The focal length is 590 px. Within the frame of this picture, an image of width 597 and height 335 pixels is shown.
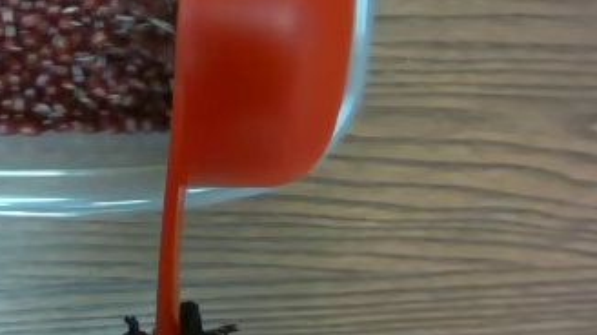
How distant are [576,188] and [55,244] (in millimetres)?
233

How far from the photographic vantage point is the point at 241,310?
0.260 m

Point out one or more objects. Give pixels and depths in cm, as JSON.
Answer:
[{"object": "orange-red scoop", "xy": [264, 24], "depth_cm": 9.1}]

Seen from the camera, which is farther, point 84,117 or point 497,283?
point 497,283

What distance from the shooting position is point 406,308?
284 millimetres

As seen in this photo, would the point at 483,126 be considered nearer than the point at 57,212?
No

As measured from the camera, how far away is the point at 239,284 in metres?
0.257

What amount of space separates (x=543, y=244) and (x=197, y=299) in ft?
0.530

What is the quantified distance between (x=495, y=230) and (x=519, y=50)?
0.264 feet

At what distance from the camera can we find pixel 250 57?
0.091m

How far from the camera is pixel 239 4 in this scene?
0.089 metres

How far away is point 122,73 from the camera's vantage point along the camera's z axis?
0.196 meters

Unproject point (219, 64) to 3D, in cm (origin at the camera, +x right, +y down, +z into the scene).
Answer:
(-1.2, -1.6, 9.0)

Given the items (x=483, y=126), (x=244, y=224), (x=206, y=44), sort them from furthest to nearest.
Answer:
(x=483, y=126), (x=244, y=224), (x=206, y=44)

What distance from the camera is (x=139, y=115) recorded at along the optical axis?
0.658ft

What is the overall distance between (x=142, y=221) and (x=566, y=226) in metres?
0.195

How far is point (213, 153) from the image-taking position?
9.7 centimetres

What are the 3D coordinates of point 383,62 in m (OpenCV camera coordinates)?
(0.033, -0.043, 0.254)
